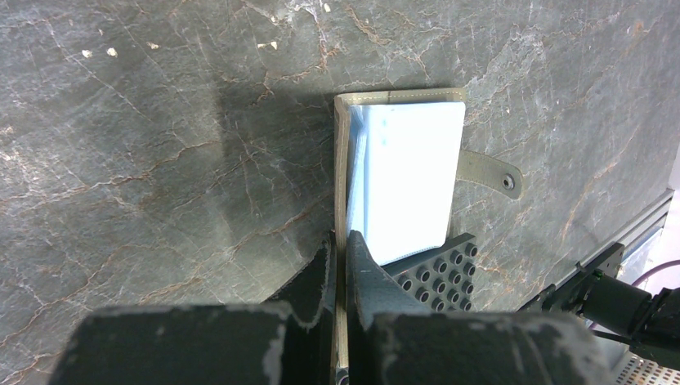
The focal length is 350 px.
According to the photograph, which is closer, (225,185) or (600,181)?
(225,185)

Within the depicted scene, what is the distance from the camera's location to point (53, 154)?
0.12 meters

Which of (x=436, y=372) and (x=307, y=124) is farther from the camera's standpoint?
(x=307, y=124)

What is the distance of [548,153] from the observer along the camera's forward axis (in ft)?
1.03

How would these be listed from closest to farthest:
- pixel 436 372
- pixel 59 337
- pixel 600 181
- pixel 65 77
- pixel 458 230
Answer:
pixel 436 372 → pixel 65 77 → pixel 59 337 → pixel 458 230 → pixel 600 181

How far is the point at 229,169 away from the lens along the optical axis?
159 millimetres

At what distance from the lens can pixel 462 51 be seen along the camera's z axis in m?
0.22

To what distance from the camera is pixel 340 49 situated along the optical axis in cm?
17.1

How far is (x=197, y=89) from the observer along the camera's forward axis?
0.468 feet

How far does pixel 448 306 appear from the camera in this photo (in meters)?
0.25

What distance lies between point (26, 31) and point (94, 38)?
17 mm

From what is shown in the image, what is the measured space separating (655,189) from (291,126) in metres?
0.63

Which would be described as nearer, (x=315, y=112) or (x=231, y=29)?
(x=231, y=29)

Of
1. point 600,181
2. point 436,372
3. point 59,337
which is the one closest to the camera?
point 436,372

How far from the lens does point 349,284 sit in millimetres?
92

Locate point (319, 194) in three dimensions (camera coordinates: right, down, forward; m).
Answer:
(-0.011, 0.001, 0.189)

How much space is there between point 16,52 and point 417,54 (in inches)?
6.76

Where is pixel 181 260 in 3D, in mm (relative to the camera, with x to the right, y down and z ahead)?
(-71, 30, 159)

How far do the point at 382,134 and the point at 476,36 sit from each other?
3.97 inches

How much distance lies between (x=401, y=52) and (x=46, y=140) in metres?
0.16

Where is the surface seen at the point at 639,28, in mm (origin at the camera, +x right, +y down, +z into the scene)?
(297, -163, 341)

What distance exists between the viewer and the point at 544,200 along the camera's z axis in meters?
0.34

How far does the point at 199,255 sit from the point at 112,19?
0.323ft
